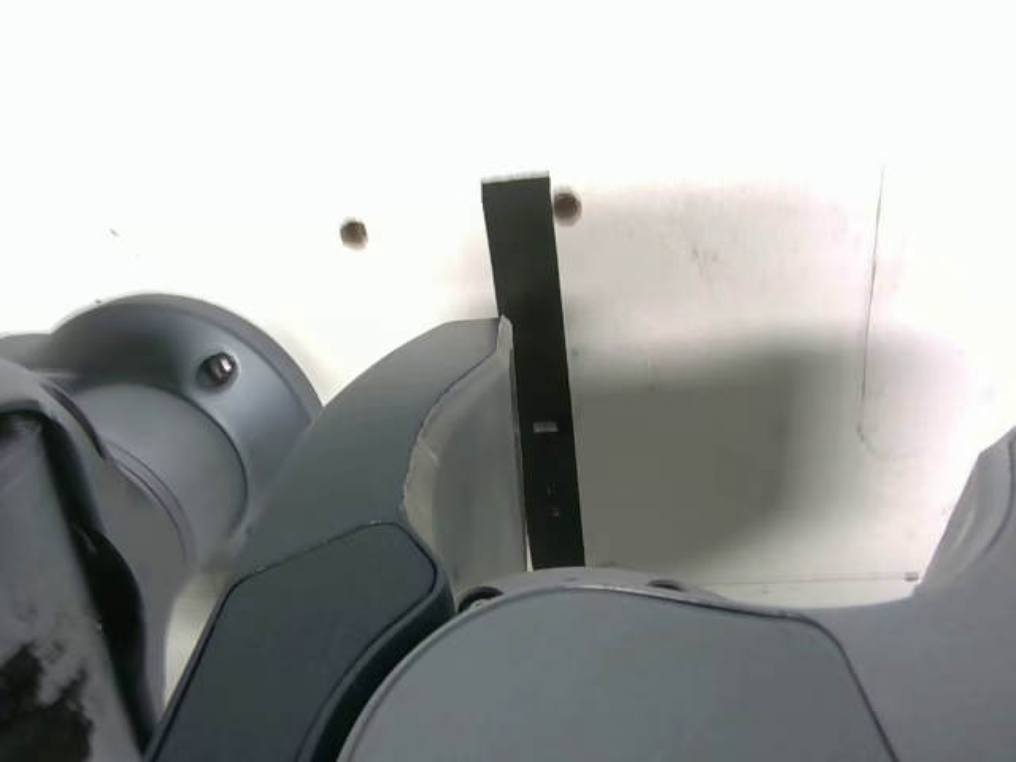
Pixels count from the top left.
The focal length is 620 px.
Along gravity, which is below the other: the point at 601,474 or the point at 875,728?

The point at 601,474 is lower.

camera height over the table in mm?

The camera is at 185 mm.

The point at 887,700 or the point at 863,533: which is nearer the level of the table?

The point at 863,533 is lower.

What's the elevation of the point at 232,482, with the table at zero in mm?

Its height is 28 mm.

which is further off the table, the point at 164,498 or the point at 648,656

It's the point at 648,656.

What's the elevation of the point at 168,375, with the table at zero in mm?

It's 17 mm up.

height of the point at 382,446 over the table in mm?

It's 110 mm up.

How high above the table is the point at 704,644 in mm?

Its height is 143 mm.

